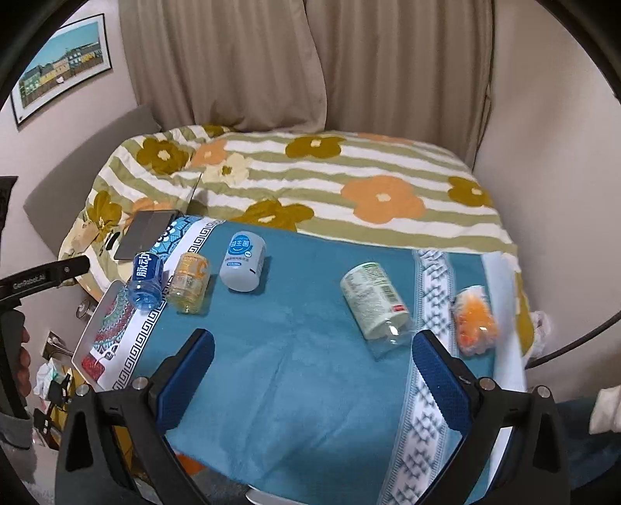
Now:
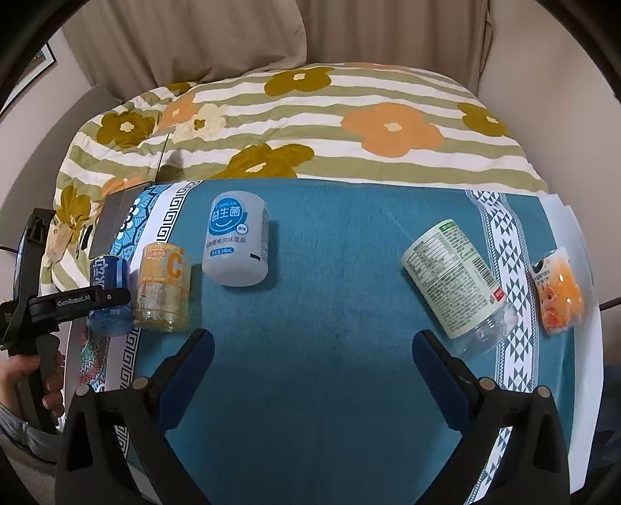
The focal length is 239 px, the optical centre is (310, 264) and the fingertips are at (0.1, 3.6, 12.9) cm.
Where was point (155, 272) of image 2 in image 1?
[188, 269]
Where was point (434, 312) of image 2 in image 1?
[356, 318]
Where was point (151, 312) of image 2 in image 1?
[180, 291]
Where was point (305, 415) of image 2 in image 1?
[263, 376]
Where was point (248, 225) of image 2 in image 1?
[252, 253]
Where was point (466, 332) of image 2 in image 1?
[371, 329]
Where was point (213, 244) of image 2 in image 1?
[229, 259]
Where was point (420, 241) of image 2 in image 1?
[349, 273]
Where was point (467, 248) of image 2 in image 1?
[380, 279]
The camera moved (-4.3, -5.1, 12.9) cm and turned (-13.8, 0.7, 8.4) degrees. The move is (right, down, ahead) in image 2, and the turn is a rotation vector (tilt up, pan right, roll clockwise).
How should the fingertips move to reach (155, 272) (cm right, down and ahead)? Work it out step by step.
Match in image 1: (188, 269)
Lens distortion: large, but it has little effect on this depth
With the camera's turn undone = (188, 269) rotated by (13.8, -0.7, -8.4) degrees = (180, 229)
Disparity in y = 229 - 272 = -43 px
Pixels from centre = 229 - 264 = -35 px
Depth = (focal length * move down - pixels from centre * move ahead) / disparity = (239 * (-5.1) - (-35) * 12.9) / (-43) = (-1218.9 - (-451.5)) / (-43) = -767.4 / (-43) = 17.8 cm
Right of the camera: about -13.7 cm
Down from the camera: about 0.7 cm
Offset = (right, down, depth) - fingertips = (-13.7, 0.7, 17.8) - (0.1, 3.6, 12.9) = (-13.8, -2.9, 4.9) cm
Between the fingers? no
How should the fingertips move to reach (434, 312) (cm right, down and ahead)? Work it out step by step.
Match in image 1: (356, 318)
Lens distortion: too large to triangulate
Estimated depth: about 17.9 cm
Right of the camera: about 10.4 cm
Down from the camera: about 4.0 cm
Offset = (right, down, depth) - fingertips = (10.4, 4.0, 17.9) - (0.1, 3.6, 12.9) = (10.3, 0.4, 5.0) cm
Between the fingers? no
